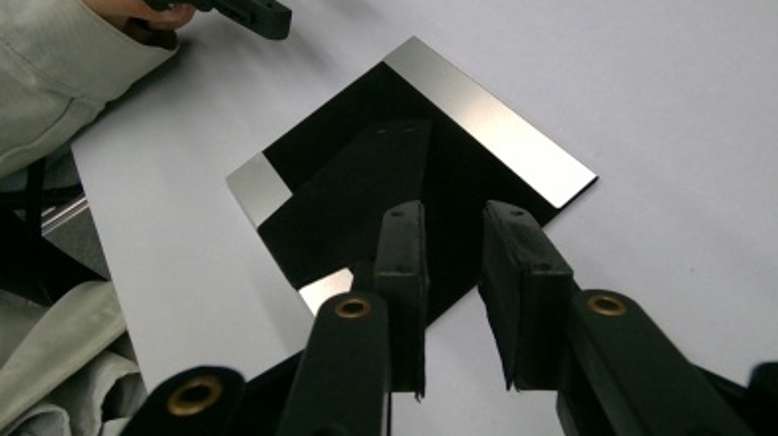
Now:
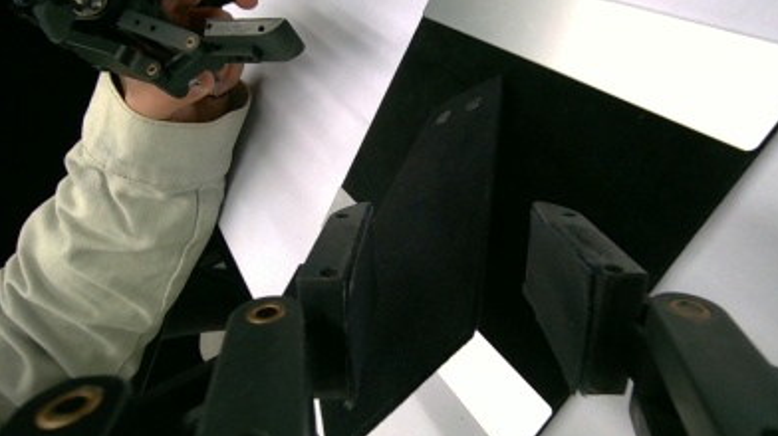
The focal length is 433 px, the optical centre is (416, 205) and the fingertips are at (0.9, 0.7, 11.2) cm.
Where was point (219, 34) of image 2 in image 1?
out of view
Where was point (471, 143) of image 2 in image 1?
[406, 149]
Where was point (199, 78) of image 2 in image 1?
[176, 6]
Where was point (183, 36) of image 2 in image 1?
out of view
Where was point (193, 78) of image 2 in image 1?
[175, 3]
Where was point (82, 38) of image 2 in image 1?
out of view
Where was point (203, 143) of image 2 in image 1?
[121, 58]
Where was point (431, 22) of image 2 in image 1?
[387, 67]
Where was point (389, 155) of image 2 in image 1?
[320, 142]
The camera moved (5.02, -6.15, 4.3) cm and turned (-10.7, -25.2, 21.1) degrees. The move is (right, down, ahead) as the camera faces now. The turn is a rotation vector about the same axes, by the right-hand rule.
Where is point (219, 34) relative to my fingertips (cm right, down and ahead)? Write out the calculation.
Match in image 1: out of view, so can't triangulate
Depth by eye ≈ 20.8 cm
Right of the camera ≈ -9.6 cm
Down from the camera ≈ -8.3 cm
From the fingertips = (right, down, depth) - fingertips = (-9.6, -8.3, 20.8) - (0.9, 0.7, 11.2) = (-10.5, -9.0, 9.6) cm
Between the fingers? no
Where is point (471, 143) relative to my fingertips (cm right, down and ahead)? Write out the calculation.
Match in image 1: (406, 149)
Lens distortion: small
With the camera's turn undone = (406, 149) rotated by (10.7, 25.2, -21.1) degrees = (568, 26)
Shift in y = 26 - 143 = -117 px
Pixels from centre = 26 - 205 = -179 px
Depth = (focal length · move down - pixels from centre · move ahead) / shift = (433 · (-6.15) - (-179) · 4.3) / (-117) = (-2662.95 - (-769.7)) / (-117) = -1893.25 / (-117) = 16.2 cm
Right of the camera = (x - centre x) · depth / focal length = (471 - 416) · 16.2 / 433 = 2.1 cm
Down from the camera = (y - centre y) · depth / focal length = (143 - 205) · 16.2 / 433 = -2.3 cm
From the fingertips = (right, down, depth) - fingertips = (2.1, -2.3, 16.2) - (0.9, 0.7, 11.2) = (1.2, -3.0, 5.0) cm
Between the fingers? no
